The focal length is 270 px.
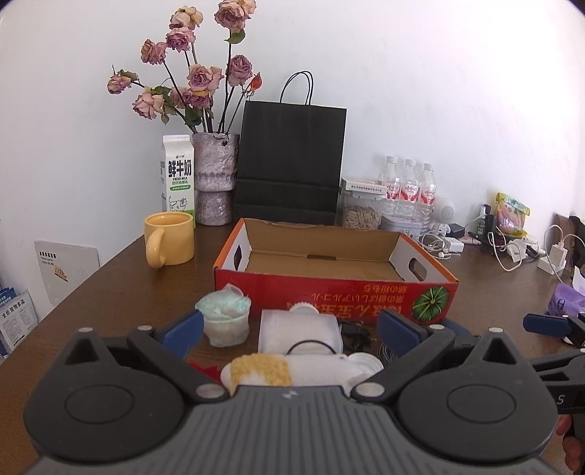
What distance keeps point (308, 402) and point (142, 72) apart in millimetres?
936

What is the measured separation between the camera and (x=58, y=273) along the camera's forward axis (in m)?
0.861

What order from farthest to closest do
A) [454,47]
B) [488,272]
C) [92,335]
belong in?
[454,47] → [488,272] → [92,335]

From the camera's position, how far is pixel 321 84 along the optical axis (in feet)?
2.192

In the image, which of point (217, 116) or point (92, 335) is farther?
point (217, 116)

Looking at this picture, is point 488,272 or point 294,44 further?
point 294,44

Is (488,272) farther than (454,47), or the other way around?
(454,47)

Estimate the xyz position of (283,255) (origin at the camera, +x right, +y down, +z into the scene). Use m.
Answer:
(-0.014, 0.023, 0.539)

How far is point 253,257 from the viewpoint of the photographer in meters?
0.520

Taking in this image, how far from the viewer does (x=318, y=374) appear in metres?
0.191

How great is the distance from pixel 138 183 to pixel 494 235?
119.2 cm

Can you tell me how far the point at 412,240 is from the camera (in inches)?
18.83

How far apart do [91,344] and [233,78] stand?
1.947ft

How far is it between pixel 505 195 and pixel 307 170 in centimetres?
73.3

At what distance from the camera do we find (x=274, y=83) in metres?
0.665

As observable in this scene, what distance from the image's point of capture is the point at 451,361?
0.251ft

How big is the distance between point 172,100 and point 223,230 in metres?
0.378

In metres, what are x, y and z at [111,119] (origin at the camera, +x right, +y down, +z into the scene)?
(-0.584, -0.407, 0.679)

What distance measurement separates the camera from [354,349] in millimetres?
288

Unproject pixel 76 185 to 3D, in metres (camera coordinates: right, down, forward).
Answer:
(-0.774, -0.211, 0.747)

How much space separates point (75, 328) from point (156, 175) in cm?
59.9

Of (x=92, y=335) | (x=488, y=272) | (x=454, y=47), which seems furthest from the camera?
(x=454, y=47)

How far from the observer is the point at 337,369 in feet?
0.635
